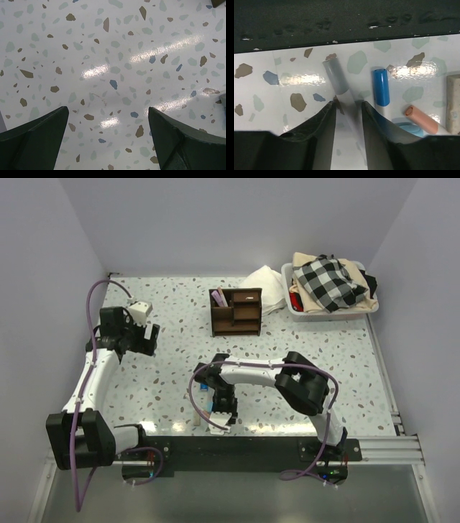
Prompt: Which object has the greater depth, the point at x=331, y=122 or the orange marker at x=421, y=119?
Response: orange marker at x=421, y=119

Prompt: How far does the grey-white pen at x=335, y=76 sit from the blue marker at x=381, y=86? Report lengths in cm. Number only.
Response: 4.1

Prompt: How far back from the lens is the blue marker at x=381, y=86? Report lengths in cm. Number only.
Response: 13.7

